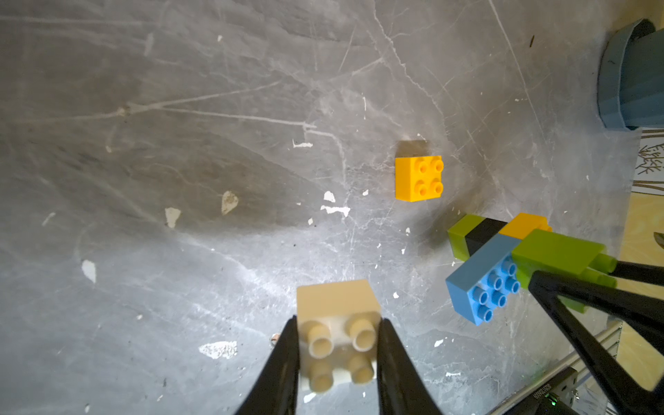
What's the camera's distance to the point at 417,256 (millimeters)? 212 millimeters
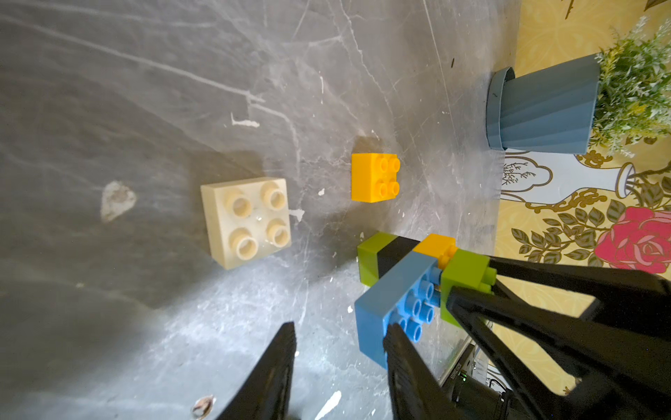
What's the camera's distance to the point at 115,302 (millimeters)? 86 millimeters
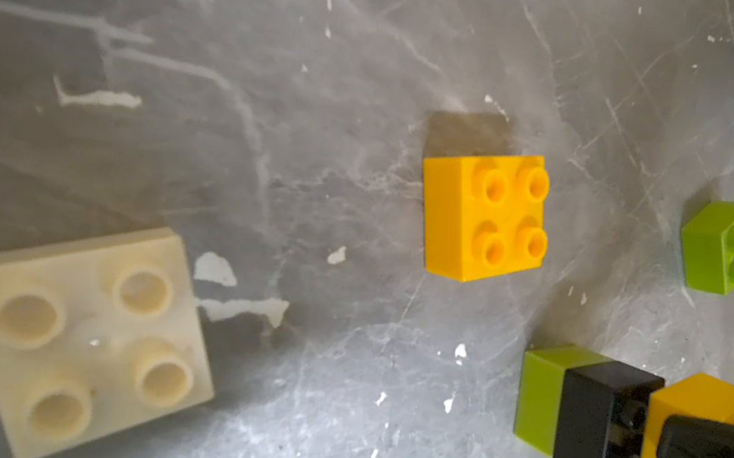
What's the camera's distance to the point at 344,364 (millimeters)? 129 millimeters
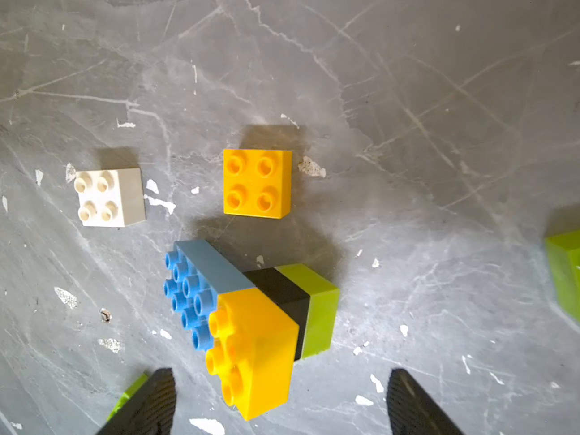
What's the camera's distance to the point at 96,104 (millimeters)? 188 millimeters
